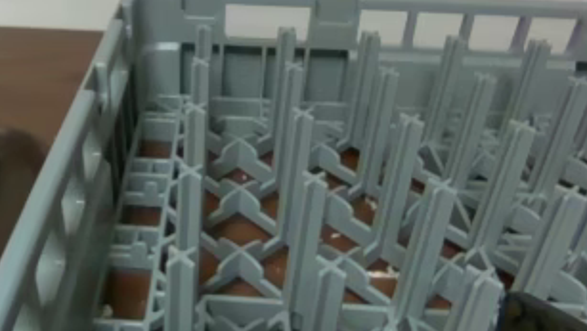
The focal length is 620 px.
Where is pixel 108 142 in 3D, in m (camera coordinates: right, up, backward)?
(-0.099, 0.012, -0.319)

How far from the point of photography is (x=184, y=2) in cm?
41.9

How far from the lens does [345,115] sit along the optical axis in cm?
46.7

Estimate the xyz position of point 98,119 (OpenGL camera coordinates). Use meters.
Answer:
(-0.097, 0.023, -0.298)

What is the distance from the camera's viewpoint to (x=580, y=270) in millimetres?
375

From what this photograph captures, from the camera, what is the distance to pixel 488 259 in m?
0.361

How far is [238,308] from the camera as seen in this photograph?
0.985 feet

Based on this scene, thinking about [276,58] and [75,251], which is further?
[276,58]

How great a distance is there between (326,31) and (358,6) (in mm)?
27

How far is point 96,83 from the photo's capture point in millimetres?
302

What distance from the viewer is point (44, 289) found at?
222 millimetres

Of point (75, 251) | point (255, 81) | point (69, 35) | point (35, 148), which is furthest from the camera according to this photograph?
point (69, 35)

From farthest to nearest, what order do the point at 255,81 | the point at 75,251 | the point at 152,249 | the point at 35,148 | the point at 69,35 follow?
1. the point at 69,35
2. the point at 255,81
3. the point at 35,148
4. the point at 152,249
5. the point at 75,251

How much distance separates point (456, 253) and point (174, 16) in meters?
0.234

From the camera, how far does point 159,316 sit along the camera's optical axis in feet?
0.924

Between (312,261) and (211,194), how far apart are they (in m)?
0.118

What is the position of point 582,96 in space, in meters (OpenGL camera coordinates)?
(0.171, 0.043, -0.410)

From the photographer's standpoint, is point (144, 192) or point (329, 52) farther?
point (329, 52)

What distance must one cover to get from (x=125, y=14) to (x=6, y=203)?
0.141m

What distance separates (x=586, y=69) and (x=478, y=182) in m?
0.130

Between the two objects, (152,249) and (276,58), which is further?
(276,58)

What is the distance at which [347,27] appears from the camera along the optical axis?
0.444 metres

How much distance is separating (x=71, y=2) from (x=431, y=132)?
35.2cm
